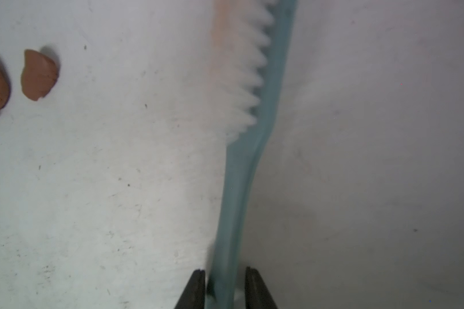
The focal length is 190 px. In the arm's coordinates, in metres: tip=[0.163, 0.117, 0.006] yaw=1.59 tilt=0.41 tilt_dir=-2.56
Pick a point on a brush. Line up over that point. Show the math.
Brush: at (239, 190)
Where the gripper would land: (221, 281)
Error right in the picture ≈ 0.008 m
Error up in the picture ≈ 0.042 m
Picture right, in the arm's axes = (cos(yaw), sin(yaw)) = (cos(1.59), sin(1.59)) = (-0.019, 1.000)
Picture up, in the arm's axes = (-sin(yaw), cos(yaw)) = (-1.000, -0.019)
Move = error right × picture right + error up × picture up = 0.008 × (-0.019, 1.000) + 0.042 × (-1.000, -0.019) = (-0.042, 0.007) m
Goal = tip + move = (0.163, 0.117) + (-0.042, 0.007) = (0.121, 0.124) m
Length of the move = √((-0.042)² + 0.007²) = 0.043 m
Lined up to begin with (within 0.02 m)? 0.043 ≥ 0.02, so no
